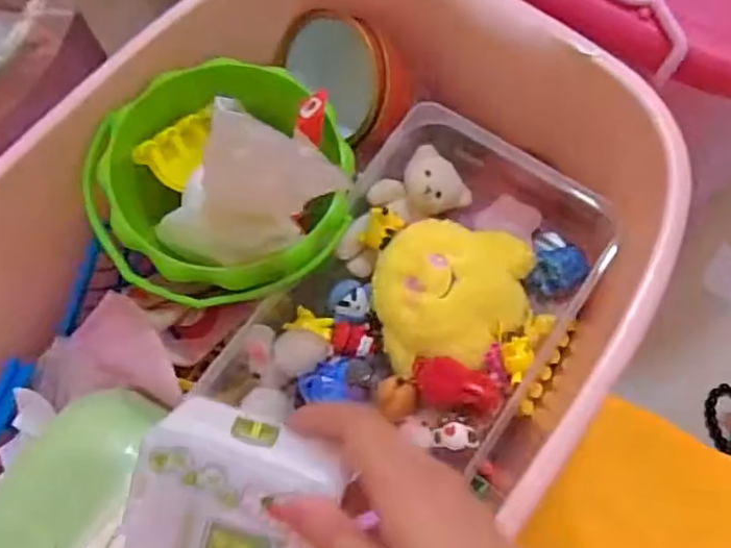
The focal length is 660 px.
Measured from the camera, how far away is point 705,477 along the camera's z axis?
0.45 meters

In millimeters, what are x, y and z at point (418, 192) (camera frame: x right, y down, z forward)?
(38, -58, 467)

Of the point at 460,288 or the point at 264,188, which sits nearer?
the point at 264,188

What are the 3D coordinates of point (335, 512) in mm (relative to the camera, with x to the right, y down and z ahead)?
(-12, 96, 270)

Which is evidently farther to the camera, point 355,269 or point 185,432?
point 355,269

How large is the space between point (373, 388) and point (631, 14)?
0.29m

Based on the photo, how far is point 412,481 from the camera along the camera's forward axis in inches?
10.41

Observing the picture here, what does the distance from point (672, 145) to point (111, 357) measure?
1.250 ft

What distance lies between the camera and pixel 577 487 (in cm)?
45.2

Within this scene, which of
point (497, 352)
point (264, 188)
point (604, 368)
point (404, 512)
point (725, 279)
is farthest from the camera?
point (725, 279)

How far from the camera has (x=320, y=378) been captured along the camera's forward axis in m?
0.43

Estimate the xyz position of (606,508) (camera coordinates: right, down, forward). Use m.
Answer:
(0.163, 0.159, 0.439)

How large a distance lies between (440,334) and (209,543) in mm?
194

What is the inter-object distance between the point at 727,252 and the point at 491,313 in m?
0.34

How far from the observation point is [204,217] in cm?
41.0

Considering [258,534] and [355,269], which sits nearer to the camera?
[258,534]

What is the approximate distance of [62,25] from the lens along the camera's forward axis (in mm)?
536

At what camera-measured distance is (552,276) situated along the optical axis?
457 millimetres

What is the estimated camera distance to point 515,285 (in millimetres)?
450

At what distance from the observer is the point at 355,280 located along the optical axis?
478 mm

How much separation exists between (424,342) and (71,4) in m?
0.39

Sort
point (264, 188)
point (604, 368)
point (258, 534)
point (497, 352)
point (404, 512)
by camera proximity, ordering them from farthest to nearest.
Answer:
point (497, 352) > point (264, 188) > point (604, 368) > point (258, 534) > point (404, 512)

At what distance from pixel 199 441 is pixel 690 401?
53.1 centimetres
